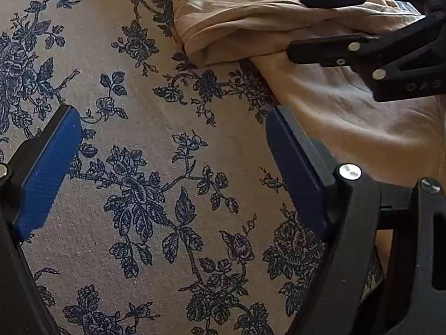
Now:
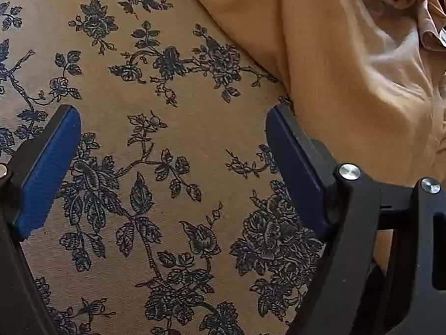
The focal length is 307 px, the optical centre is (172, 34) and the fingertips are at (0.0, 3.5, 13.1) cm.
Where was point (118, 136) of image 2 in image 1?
[163, 153]
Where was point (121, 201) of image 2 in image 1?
[166, 214]
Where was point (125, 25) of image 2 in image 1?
[165, 48]
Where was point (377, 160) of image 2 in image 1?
[391, 175]
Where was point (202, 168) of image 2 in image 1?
[238, 183]
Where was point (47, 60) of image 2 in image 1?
[92, 80]
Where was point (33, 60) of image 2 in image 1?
[79, 80]
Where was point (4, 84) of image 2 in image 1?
[50, 102]
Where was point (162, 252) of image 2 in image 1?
[203, 259]
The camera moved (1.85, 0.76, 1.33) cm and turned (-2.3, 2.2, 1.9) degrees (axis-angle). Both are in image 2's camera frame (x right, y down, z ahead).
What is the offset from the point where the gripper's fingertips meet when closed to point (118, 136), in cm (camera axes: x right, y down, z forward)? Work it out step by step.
Match in image 1: (163, 153)
Lens distortion: too large to triangulate
Estimated depth ≈ 14.8 cm
Right of the camera ≈ -2.7 cm
Down from the camera ≈ 5.2 cm
Offset = (right, down, depth) - fingertips = (-2.7, 5.2, 14.8) - (0.0, 3.5, 13.1) = (-2.7, 1.7, 1.7) cm
Would closing now pinch that exact spot? no
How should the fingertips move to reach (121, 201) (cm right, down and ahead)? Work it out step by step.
Match in image 1: (166, 214)
Lens distortion: too large to triangulate
Estimated depth ≈ 12.5 cm
Right of the camera ≈ -2.4 cm
Down from the camera ≈ 7.7 cm
Offset = (right, down, depth) - fingertips = (-2.4, 7.7, 12.5) - (0.0, 3.5, 13.1) = (-2.4, 4.2, -0.6) cm
Would closing now pinch that exact spot? no
